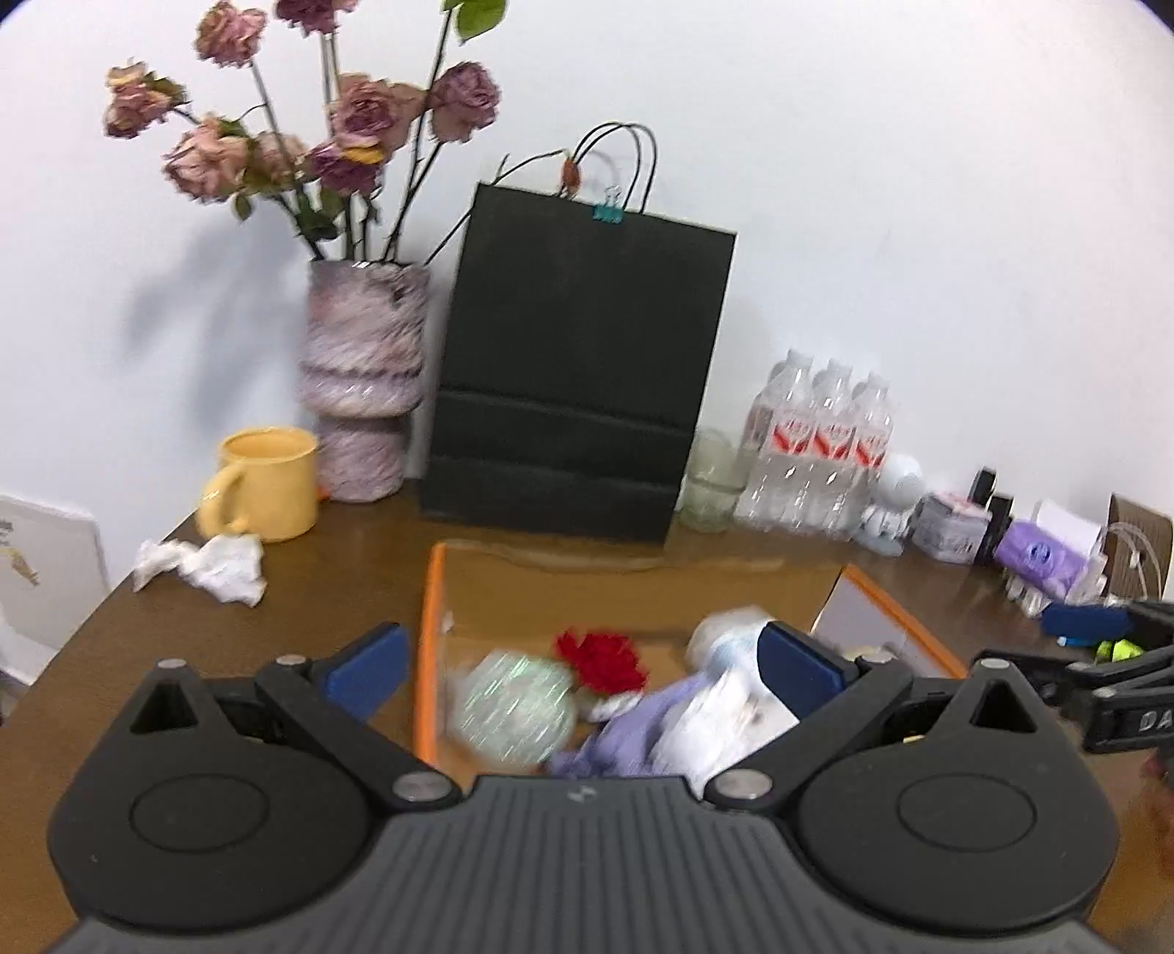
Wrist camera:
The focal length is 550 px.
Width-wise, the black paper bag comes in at 252mm.
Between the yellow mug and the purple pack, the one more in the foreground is the yellow mug.
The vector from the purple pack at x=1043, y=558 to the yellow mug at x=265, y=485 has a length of 897mm.
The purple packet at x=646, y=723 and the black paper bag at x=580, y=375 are 327mm apart.
